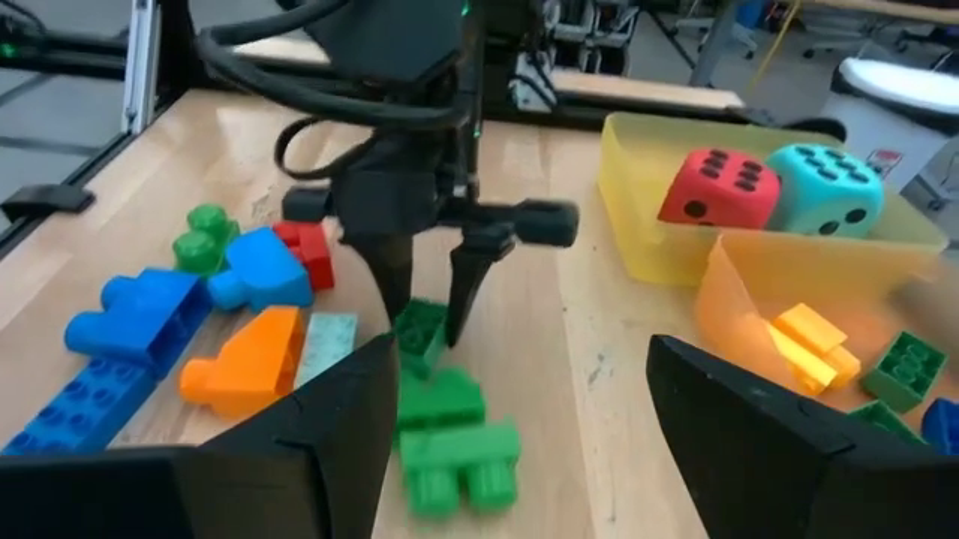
After rotating the image 360 degrees, does the pale teal plastic brick at column 331, row 330 appear to the left of the cyan die at column 830, row 193?
A) no
B) yes
Answer:
B
If you edit the photo so the red die at column 724, row 189 and the pale teal plastic brick at column 331, row 330 trade places, would the red die at column 724, row 189 then be on the right or left of the pale teal plastic brick at column 331, row 330?
A) left
B) right
Answer:
A
Reading the photo as a north-up map, which of the red die at column 724, row 189 or the pale teal plastic brick at column 331, row 330 would you reach first when walking in from its northern edge?
A) the red die
B) the pale teal plastic brick
Answer:
A
If the robot turned its wrist camera as little as possible so that the cyan die at column 830, row 193 ended up dead centre, would it turn right or left?
A) left
B) right
Answer:
B
